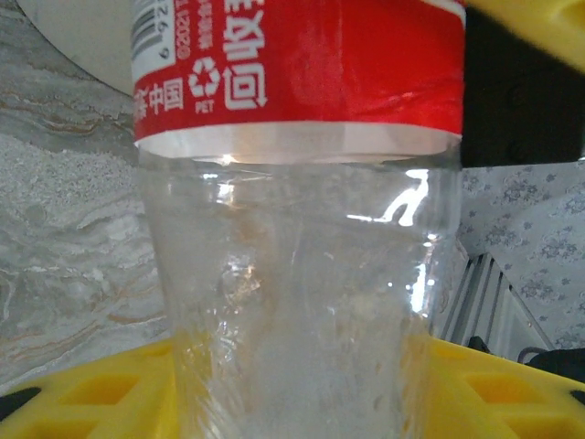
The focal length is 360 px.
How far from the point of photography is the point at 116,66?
0.869 ft

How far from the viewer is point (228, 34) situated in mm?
59

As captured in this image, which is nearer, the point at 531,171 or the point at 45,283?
the point at 45,283

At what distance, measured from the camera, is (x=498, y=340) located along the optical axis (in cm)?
52.5

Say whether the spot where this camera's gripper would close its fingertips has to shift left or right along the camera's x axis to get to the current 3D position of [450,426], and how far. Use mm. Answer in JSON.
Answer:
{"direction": "right", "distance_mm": 26}

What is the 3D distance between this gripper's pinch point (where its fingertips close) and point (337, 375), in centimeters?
2.8

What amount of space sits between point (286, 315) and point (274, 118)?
3.6cm

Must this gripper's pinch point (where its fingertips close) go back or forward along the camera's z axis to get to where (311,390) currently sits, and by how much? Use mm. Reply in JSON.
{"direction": "back", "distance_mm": 28}

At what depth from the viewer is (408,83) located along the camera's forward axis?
0.067m

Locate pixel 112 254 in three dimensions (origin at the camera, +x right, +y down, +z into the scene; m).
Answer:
(-0.121, 0.023, 0.235)

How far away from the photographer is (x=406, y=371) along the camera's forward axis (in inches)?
2.77

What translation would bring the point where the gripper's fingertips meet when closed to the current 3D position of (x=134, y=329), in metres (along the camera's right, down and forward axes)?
(-0.104, 0.034, 0.132)

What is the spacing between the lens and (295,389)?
2.56 inches

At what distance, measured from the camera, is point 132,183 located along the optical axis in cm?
26.5

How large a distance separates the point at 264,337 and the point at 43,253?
20.4 centimetres

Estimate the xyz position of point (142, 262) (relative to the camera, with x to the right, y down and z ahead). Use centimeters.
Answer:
(-10.6, 2.9, 24.5)

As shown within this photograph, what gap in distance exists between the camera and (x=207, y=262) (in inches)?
2.77

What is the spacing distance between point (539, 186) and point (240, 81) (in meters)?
0.639

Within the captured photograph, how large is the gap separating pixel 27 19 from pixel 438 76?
12.68 inches

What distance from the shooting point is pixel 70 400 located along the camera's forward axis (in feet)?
0.201

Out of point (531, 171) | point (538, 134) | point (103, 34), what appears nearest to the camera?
point (538, 134)

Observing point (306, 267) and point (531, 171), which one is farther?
point (531, 171)

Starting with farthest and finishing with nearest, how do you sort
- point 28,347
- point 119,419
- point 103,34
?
1. point 103,34
2. point 28,347
3. point 119,419

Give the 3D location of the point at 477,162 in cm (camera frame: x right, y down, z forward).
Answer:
(5.7, -1.8, 11.3)

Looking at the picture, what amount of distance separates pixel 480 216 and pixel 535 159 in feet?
1.943

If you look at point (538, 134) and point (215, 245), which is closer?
point (215, 245)
